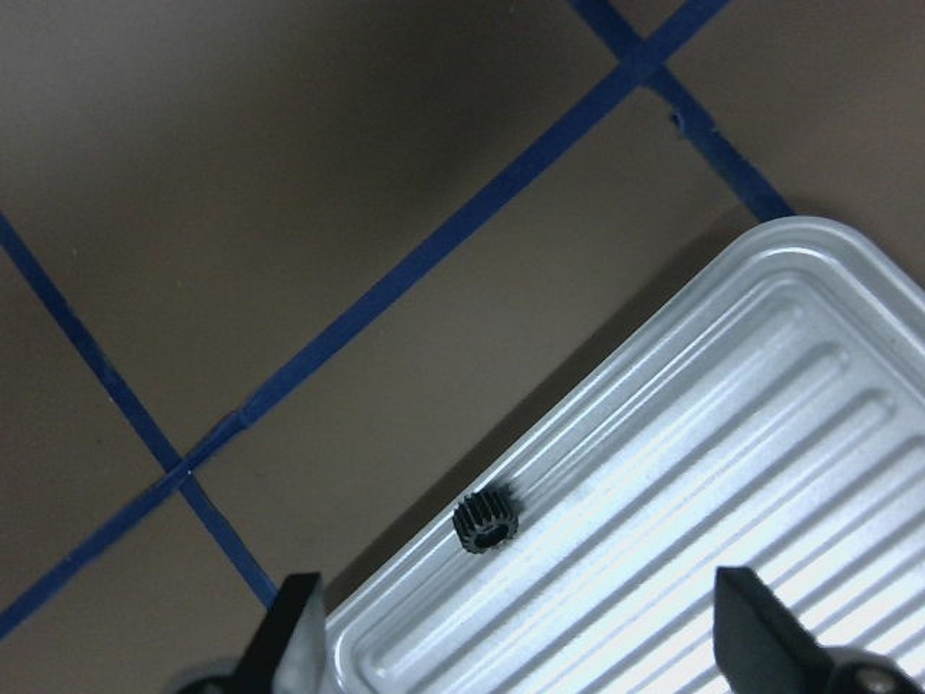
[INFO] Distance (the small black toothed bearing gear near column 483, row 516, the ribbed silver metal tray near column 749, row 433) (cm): 9.4
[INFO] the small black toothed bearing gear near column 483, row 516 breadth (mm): 21
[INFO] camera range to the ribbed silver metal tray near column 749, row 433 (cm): 22.5
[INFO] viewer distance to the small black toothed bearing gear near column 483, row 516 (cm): 23.1
